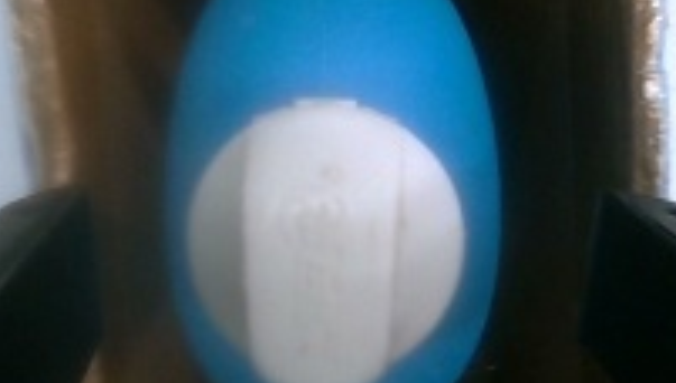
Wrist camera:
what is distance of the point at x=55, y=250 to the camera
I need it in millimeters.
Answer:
86 mm.
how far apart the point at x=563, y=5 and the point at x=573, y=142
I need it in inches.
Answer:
1 in.
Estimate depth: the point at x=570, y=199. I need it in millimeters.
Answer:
132 mm.
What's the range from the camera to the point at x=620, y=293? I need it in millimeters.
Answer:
95 mm.
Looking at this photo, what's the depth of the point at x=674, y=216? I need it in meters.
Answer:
0.09 m.
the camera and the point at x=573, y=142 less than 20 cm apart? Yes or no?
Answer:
Yes.
